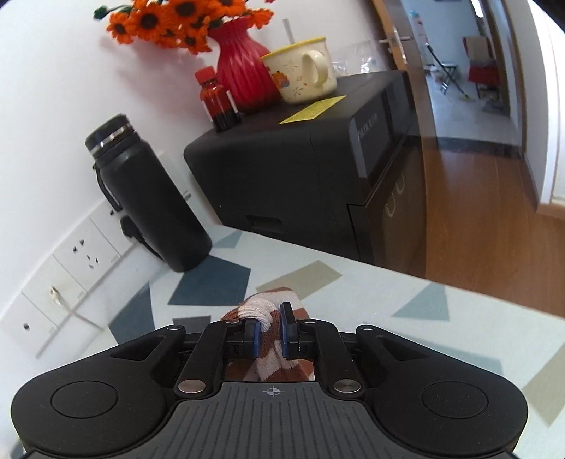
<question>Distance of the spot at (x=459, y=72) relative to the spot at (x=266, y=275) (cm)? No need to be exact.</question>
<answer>approx. 420 centimetres</answer>
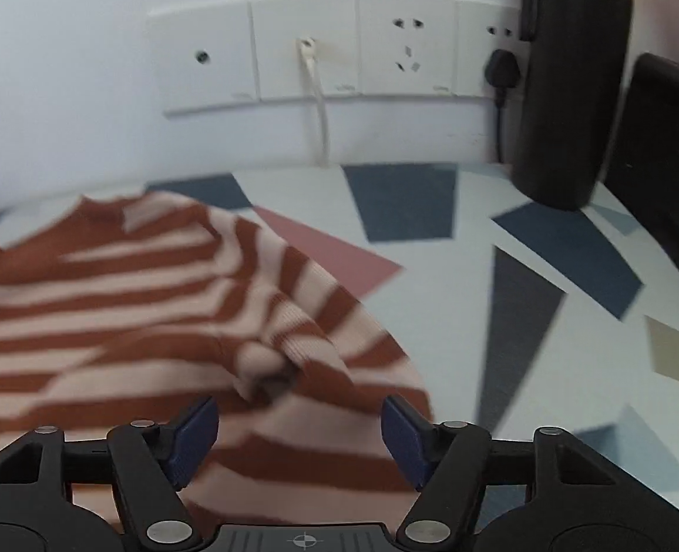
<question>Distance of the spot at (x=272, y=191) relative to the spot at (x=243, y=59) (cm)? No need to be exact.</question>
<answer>approx. 12 centimetres</answer>
